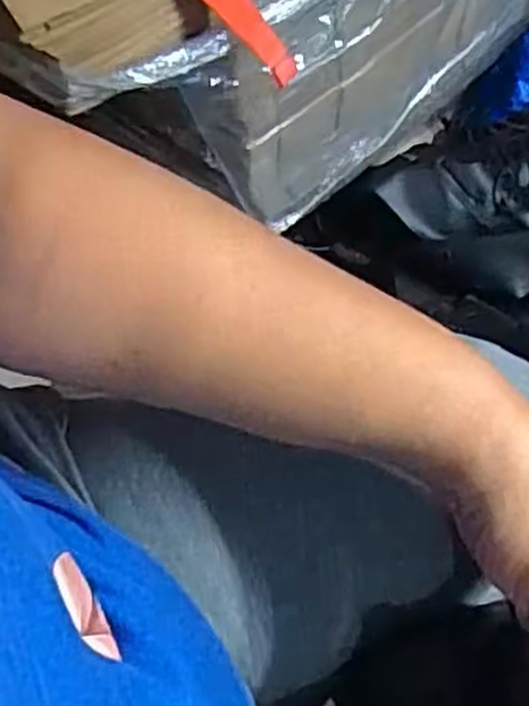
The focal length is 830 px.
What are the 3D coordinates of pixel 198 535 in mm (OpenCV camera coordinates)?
(-27, 74, 363)

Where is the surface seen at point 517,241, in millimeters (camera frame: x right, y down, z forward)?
(230, -103, 744)

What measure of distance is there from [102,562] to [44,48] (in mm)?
288

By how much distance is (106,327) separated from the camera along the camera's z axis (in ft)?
0.893

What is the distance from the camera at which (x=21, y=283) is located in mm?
268

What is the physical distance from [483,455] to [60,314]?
0.145m

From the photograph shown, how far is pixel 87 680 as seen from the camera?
245 mm

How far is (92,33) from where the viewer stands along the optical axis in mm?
460

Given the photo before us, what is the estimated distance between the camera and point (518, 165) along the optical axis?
2.586 ft

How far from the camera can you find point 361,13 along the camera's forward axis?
0.515 m

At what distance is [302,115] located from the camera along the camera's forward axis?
1.986 ft

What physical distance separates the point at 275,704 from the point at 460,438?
0.173 metres

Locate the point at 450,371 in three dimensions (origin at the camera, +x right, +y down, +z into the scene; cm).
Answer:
(6.3, 0.5, 28.3)

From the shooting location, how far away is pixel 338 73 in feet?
1.959

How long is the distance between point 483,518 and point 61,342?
5.96 inches

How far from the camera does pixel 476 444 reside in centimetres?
28.1

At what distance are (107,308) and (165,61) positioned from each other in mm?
248
